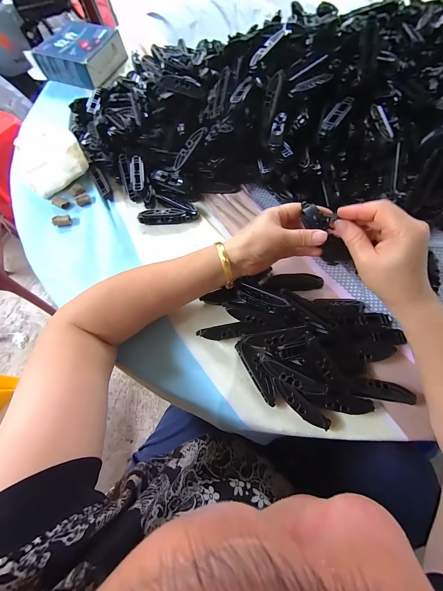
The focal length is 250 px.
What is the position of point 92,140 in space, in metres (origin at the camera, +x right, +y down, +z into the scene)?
(-0.216, -0.261, 0.412)

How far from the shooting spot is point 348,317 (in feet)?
0.978

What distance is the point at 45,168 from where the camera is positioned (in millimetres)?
389

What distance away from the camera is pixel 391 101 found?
33.6 cm

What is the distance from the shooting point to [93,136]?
1.332 ft

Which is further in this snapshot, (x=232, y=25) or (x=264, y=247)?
(x=232, y=25)

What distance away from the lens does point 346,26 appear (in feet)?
1.193

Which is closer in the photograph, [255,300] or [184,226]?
[255,300]

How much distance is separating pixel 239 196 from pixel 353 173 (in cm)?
16.9

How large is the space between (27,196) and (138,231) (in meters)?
0.218

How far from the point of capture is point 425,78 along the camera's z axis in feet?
1.191

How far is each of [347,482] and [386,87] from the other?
557 millimetres

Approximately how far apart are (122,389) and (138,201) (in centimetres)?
96.3

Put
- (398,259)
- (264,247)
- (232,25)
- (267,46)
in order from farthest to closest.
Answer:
(232,25)
(267,46)
(264,247)
(398,259)

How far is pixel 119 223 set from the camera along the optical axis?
0.396 metres

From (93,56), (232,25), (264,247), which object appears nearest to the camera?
(264,247)

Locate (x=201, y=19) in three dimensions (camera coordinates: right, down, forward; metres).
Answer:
(-0.053, -0.734, 0.651)

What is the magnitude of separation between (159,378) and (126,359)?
53 mm

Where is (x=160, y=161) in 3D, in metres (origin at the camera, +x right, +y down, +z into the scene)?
(-0.104, -0.228, 0.418)

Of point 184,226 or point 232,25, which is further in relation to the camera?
point 232,25

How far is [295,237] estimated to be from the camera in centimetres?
27.1

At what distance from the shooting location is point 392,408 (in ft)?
0.916

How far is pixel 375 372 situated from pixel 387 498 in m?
0.189
